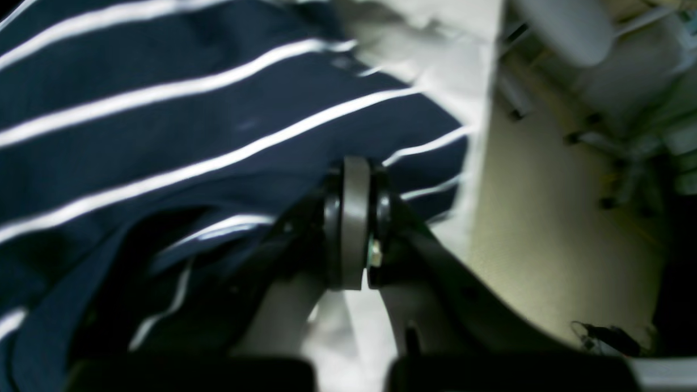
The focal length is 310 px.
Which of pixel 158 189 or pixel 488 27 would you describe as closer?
pixel 158 189

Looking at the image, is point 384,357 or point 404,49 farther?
point 404,49

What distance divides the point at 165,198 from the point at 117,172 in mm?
22

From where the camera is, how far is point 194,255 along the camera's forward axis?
0.447ft

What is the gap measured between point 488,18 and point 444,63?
3.49 inches

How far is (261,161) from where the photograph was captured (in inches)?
5.90

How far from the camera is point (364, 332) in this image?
0.168 m

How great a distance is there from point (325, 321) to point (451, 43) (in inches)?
10.65

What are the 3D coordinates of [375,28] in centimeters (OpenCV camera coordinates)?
(2.2, -13.6, 25.1)

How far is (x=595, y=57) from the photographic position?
1.047 metres

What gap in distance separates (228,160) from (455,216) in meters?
0.153

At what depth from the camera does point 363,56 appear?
24.0 cm

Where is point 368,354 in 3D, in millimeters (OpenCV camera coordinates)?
(11, 86, 165)

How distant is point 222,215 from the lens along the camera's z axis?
0.141m

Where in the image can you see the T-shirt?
(153, 134)

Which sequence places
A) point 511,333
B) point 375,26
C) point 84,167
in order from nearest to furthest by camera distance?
point 511,333 → point 84,167 → point 375,26

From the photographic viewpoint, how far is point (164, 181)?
0.138 meters

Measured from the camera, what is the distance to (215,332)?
0.055m
